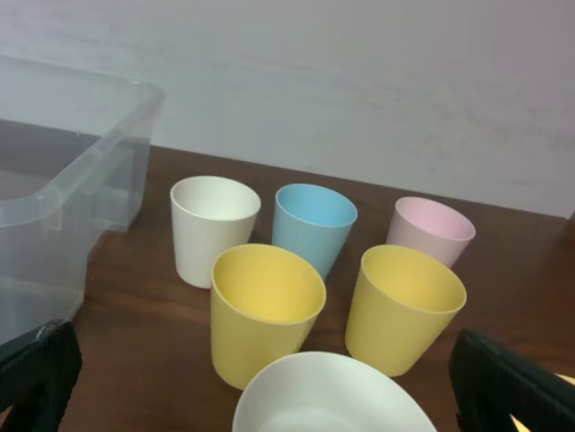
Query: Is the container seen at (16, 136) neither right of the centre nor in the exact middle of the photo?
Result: Yes.
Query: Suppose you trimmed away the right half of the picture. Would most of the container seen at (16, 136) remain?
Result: Yes.
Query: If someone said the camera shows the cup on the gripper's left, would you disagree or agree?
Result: Disagree.
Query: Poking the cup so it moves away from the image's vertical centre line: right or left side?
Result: Left.
